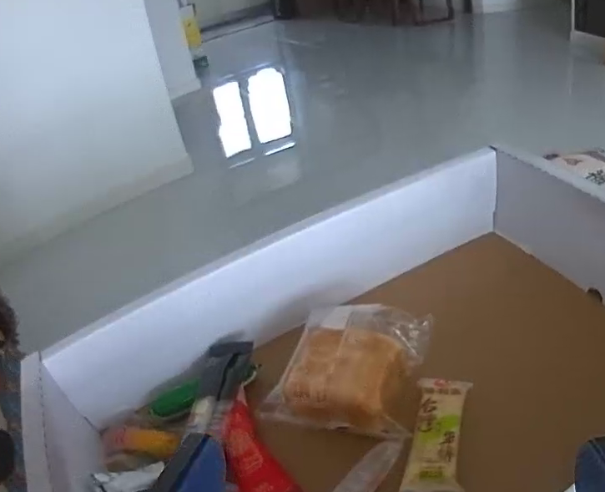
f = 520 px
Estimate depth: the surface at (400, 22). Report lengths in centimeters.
It's 390.0 cm away.
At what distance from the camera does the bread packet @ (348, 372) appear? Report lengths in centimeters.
It's 33.8 cm away.
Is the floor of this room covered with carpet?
No, the floor is smooth and shiny.
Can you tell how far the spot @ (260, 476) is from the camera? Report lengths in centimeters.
The camera is 31.7 cm from the spot @ (260, 476).
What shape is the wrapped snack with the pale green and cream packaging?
It is a long, narrow rectangle.
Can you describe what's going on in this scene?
A shallow, open box with white sides and a brown bottom holds several packaged items, including what looks like bread in a clear bag. Behind it is a room with a glossy grey floor that reflects a bright window, and a pale wall stands on the left.
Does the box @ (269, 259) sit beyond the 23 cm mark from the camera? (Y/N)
Y.
